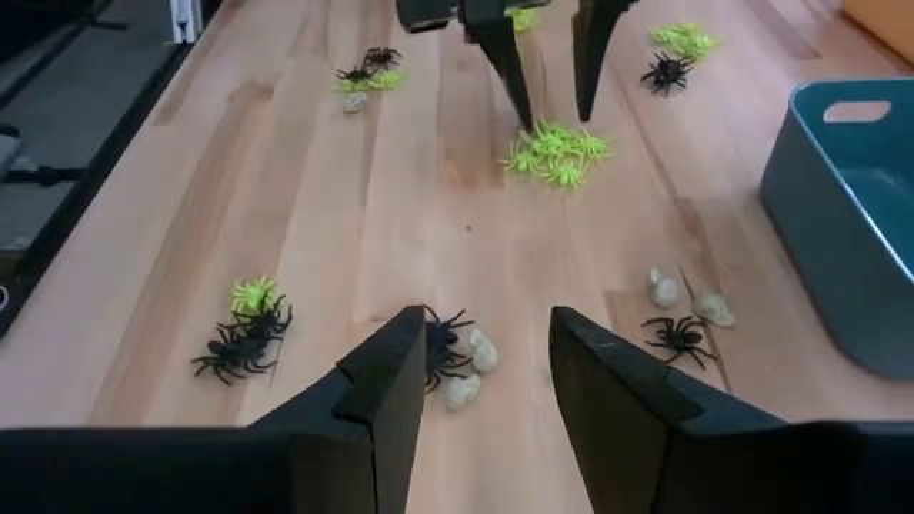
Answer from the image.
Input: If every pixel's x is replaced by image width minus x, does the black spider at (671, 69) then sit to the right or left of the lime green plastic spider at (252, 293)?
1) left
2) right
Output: 1) left
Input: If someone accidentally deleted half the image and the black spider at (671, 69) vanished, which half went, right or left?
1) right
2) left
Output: 1) right
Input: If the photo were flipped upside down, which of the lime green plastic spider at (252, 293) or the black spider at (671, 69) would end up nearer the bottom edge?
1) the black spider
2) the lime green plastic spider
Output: 1) the black spider
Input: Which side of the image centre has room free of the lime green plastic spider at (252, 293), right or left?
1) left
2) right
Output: 2) right
